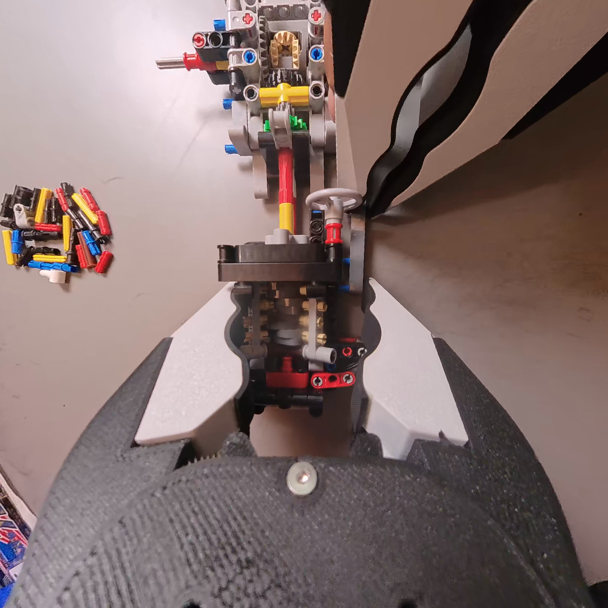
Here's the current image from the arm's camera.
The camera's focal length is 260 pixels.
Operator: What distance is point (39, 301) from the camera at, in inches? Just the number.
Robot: 7.1
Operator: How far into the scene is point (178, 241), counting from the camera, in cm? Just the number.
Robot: 16.6
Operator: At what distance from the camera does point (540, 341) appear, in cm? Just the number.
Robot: 14.6
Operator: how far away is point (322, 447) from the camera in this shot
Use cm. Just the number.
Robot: 16.7
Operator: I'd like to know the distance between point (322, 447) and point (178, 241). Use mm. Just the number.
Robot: 164
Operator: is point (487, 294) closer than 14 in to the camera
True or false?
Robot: True
